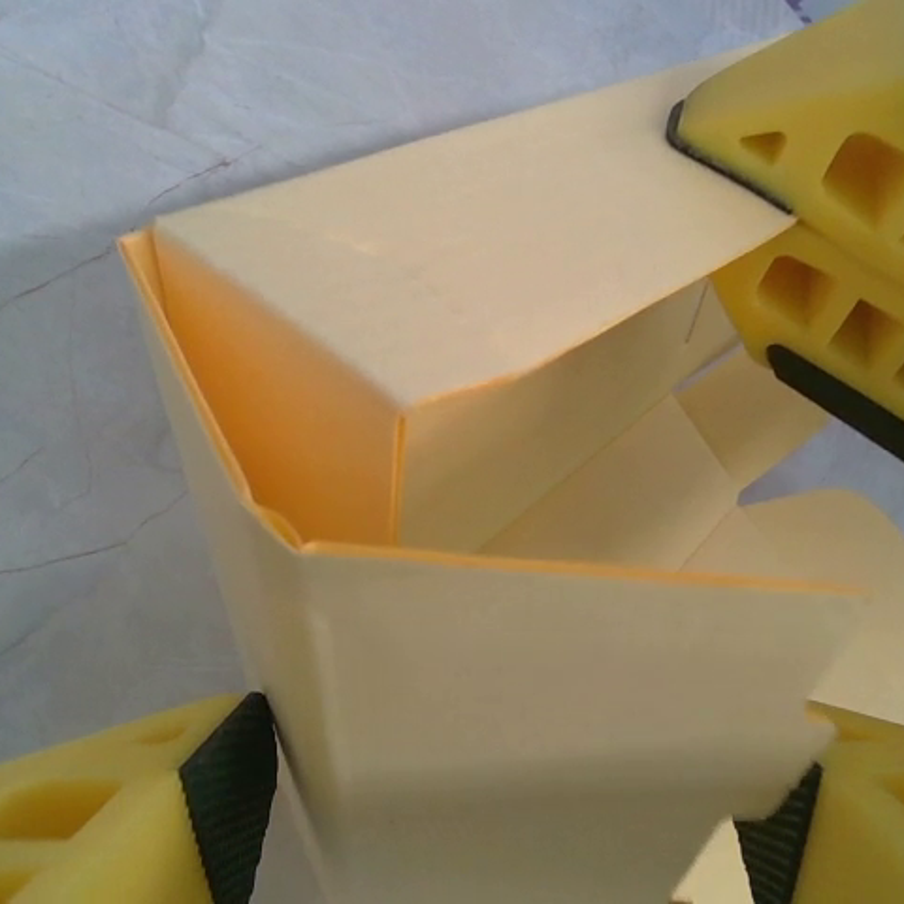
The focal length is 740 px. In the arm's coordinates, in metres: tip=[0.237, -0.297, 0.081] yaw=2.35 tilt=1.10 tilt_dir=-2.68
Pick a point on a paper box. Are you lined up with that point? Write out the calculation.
Paper box: pixel (533, 654)
Going straight down, the gripper lands at: (498, 734)
Gap right in the image: about -0.018 m (measured in the arm's xy plane; from this camera angle, the point appears right of the landing spot)
Gap up in the image: about -0.001 m
Image right, in the arm's axes = (cos(yaw), sin(yaw)) = (cos(2.35), sin(2.35)) = (-0.703, 0.711)
Image up, in the arm's axes = (-sin(yaw), cos(yaw)) = (-0.711, -0.703)
Move = gap right * image right + gap up * image up = -0.018 * (-0.703, 0.711) + (-0.001) * (-0.711, -0.703) = (0.013, -0.012) m
New position = tip + move = (0.237, -0.297) + (0.013, -0.012) = (0.250, -0.309) m
Length of the move = sqrt(0.013^2 + (-0.012)^2) = 0.018 m
Lined up (within 0.02 m)? 0.018 < 0.02, so yes
